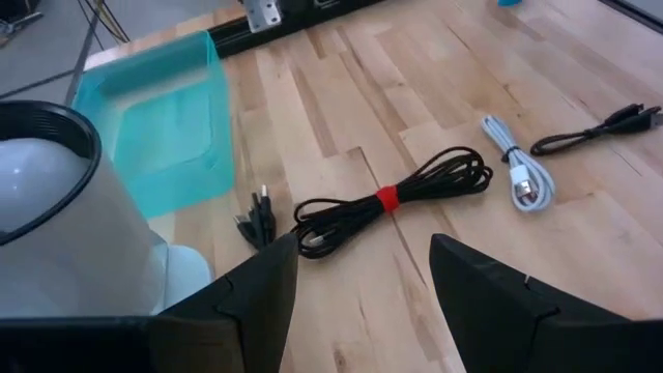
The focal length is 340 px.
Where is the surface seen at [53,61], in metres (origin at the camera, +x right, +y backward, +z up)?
(-2.154, -2.543, 0.981)

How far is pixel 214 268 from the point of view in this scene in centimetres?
31.8

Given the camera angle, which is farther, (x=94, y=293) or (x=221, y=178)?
(x=221, y=178)

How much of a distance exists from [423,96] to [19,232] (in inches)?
14.68

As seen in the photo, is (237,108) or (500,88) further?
(237,108)

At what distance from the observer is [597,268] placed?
0.251m

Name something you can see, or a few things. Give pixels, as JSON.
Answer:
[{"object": "red tie", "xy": [388, 199]}, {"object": "white cable", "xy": [521, 170]}]

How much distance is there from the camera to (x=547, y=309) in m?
0.060

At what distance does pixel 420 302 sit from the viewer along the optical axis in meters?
0.264

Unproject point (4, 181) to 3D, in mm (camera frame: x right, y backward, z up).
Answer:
(-171, -172, 4)

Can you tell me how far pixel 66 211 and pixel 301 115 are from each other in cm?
29.5

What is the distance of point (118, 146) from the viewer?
46.5 centimetres

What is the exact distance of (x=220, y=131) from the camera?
37.2 centimetres

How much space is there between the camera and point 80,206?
0.546 ft

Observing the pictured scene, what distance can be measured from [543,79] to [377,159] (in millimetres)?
210

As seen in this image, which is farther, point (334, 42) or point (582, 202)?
point (334, 42)

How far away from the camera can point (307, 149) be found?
1.267 ft

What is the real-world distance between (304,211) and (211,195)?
111mm
